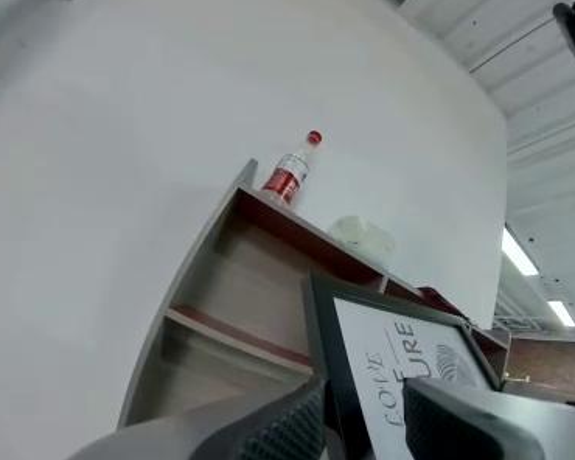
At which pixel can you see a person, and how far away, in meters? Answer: Person not found
